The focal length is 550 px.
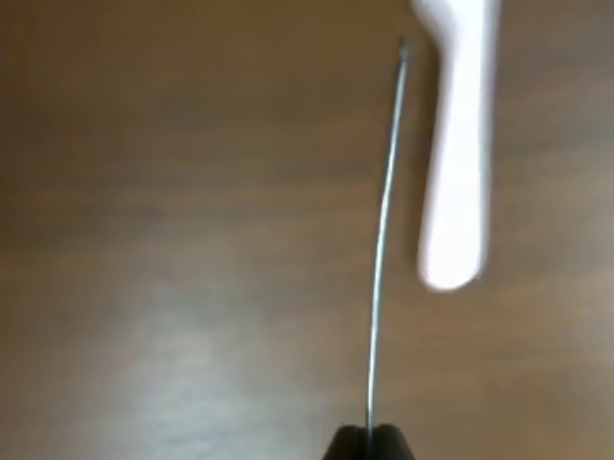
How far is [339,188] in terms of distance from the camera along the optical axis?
193 millimetres

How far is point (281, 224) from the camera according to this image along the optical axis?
0.661ft

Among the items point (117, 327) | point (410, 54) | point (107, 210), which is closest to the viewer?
point (410, 54)

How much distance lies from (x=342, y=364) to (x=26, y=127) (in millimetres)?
145

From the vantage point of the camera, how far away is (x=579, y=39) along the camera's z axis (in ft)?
0.534

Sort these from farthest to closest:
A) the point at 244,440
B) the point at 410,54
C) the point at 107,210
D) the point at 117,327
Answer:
1. the point at 244,440
2. the point at 117,327
3. the point at 107,210
4. the point at 410,54

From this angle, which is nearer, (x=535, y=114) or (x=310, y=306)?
(x=535, y=114)

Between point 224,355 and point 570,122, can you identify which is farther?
point 224,355

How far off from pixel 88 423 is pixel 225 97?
17.0cm

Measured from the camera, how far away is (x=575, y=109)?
17.3 centimetres

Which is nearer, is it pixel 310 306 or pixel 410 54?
pixel 410 54

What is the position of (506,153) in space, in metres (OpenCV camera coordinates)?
(0.068, -0.026, 0.183)

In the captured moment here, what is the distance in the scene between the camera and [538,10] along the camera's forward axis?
0.160 metres

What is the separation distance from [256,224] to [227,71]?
0.054m

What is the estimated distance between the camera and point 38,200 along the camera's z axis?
0.203 m

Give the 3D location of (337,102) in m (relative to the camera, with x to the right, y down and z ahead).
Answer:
(0.010, -0.041, 0.178)

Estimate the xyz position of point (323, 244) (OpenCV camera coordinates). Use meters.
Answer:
(0.007, 0.005, 0.204)

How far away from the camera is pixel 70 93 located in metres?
0.183

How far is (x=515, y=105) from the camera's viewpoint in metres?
0.174

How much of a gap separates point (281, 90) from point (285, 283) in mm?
74

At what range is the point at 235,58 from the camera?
0.570 feet

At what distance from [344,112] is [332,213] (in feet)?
0.122

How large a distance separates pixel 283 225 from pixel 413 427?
4.80 inches
